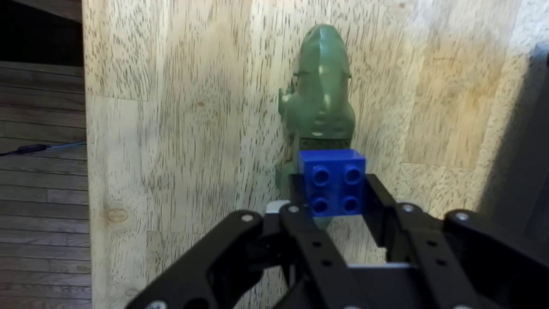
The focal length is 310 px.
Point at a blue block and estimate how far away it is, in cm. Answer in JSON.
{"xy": [333, 182], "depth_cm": 16.2}
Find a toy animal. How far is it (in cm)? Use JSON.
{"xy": [321, 107], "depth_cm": 17.7}
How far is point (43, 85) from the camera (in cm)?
103.6
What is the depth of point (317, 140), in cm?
18.3
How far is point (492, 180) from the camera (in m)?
0.265
